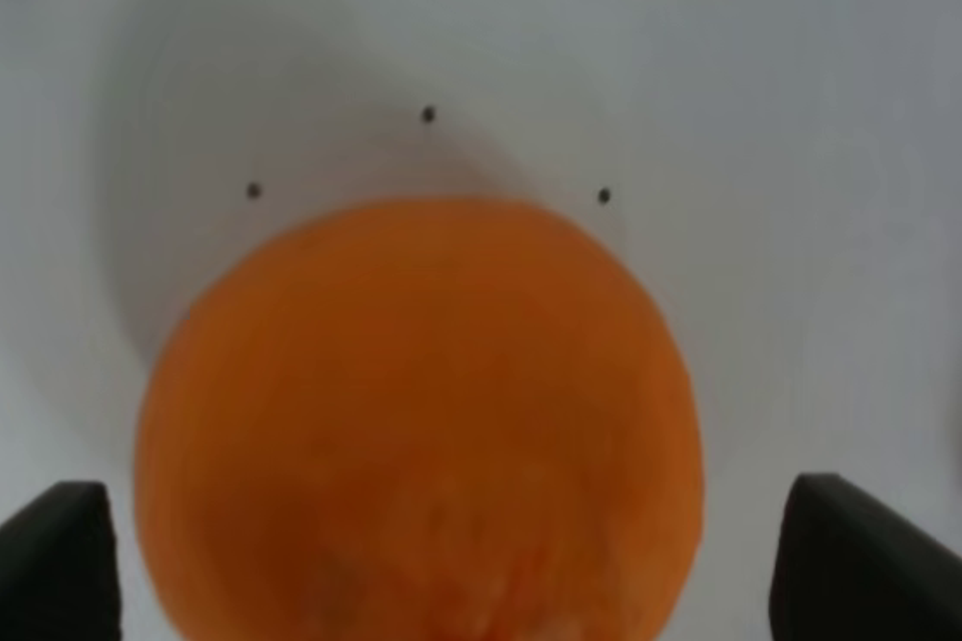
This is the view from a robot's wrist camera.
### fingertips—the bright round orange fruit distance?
approximately 0.5 inches

